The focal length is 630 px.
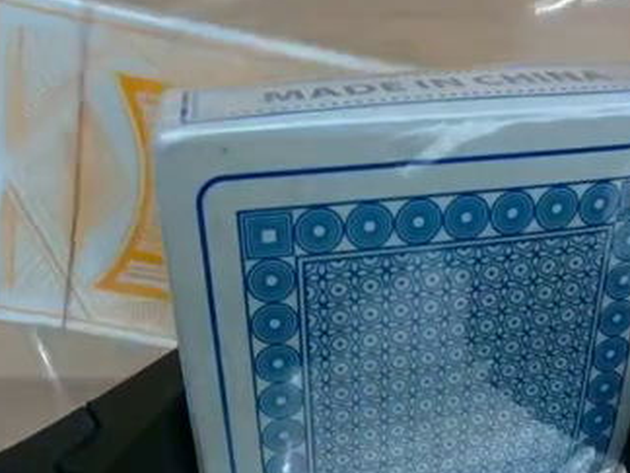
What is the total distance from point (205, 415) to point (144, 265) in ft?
0.271

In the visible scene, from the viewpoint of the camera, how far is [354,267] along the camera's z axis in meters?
0.070

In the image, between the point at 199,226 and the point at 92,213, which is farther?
the point at 92,213

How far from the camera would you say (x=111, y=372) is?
164 mm

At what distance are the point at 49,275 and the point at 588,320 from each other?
0.411ft

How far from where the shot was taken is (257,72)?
140mm

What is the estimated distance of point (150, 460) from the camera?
6.8 cm

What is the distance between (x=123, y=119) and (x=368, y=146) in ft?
0.311

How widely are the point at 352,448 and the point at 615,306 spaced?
0.123 ft

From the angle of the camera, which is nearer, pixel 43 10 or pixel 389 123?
pixel 389 123

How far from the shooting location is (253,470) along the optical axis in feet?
0.265

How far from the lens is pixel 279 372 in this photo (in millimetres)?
75

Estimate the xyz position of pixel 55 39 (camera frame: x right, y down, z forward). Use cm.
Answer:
(-5.6, -4.3, 14.0)

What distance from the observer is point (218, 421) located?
77mm

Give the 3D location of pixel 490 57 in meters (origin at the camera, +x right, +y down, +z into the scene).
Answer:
(0.040, -0.040, 0.139)

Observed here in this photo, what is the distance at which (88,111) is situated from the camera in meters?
0.144

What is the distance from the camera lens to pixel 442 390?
79 millimetres

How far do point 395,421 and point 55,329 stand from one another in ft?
0.363

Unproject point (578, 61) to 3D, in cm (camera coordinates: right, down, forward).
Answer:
(6.0, -4.0, 13.9)

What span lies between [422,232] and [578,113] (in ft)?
0.067
